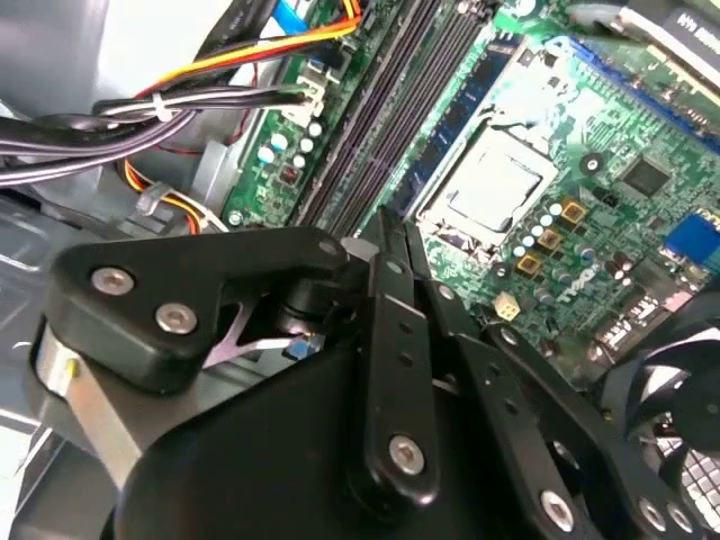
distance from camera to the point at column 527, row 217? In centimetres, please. The depth is 23.9 centimetres.
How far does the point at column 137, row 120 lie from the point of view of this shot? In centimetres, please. Its depth is about 16.4 centimetres.
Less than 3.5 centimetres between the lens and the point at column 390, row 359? nope
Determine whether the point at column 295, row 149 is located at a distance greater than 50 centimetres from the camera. nope
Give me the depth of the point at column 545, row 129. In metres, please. Somewhere near 0.218 metres.
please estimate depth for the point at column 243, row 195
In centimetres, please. That's 23.9 centimetres.
